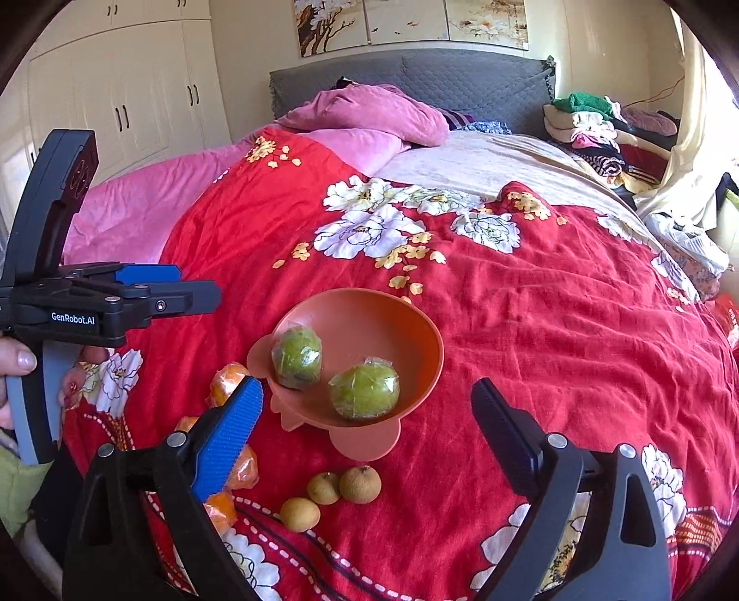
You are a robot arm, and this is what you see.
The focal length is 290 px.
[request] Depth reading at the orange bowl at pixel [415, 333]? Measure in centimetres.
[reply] ~23.3 cm
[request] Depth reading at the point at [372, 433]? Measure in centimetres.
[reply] ~16.9 cm
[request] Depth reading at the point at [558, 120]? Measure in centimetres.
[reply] ~111.2 cm
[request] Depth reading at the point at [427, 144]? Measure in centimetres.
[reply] ~93.1 cm
